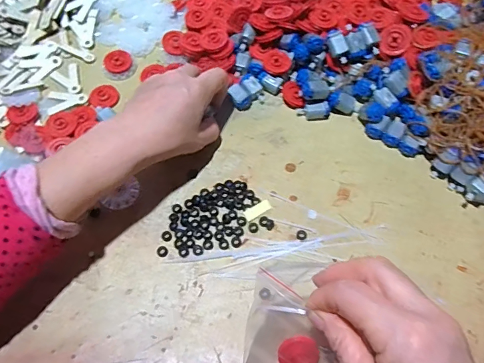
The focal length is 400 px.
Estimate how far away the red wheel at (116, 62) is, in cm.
47.3
